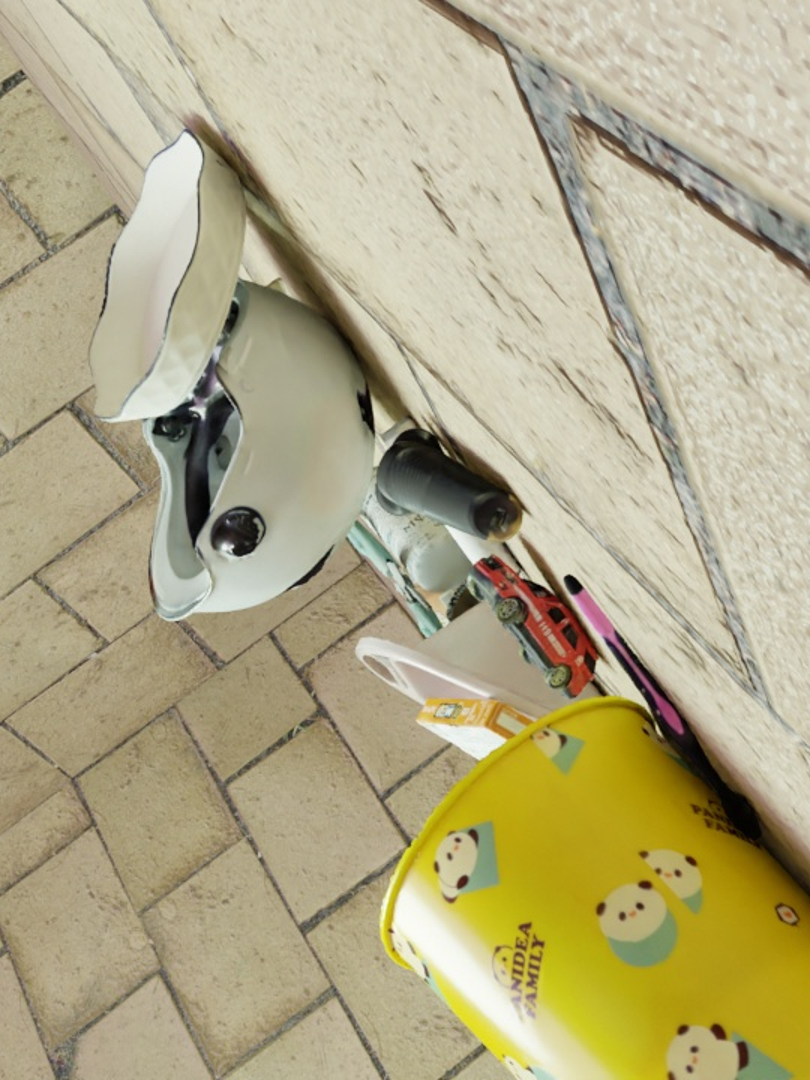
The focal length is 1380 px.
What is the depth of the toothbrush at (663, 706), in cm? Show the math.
Opposite edges: (564, 582), (760, 839)
True size parallel to the image plane ≈ 18.8 cm
Size in pixels = √((760 - 564)² + (839 - 582)²) = 323 px
Distance from the camera = focal length × true size / size in pixels = 1380 × 18.8 / 323 = 80.3 cm
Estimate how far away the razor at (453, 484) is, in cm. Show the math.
Opposite edges: (386, 446), (511, 537)
True size parallel to the image plane ≈ 9.8 cm
Size in pixels = √((511 - 386)² + (537 - 446)²) = 155 px
Distance from the camera = focal length × true size / size in pixels = 1380 × 9.8 / 155 = 87.3 cm
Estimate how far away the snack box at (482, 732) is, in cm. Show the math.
Opposite edges: (417, 718), (534, 719)
True size parallel to the image plane ≈ 9.4 cm
Size in pixels = √((534 - 417)² + (719 - 718)²) = 117 px
Distance from the camera = focal length × true size / size in pixels = 1380 × 9.4 / 117 = 110.9 cm
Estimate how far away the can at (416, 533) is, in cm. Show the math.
Opposite edges: (375, 484), (454, 590)
True size parallel to the image plane ≈ 11.7 cm
Size in pixels = √((454 - 375)² + (590 - 484)²) = 132 px
Distance from the camera = focal length × true size / size in pixels = 1380 × 11.7 / 132 = 122.3 cm
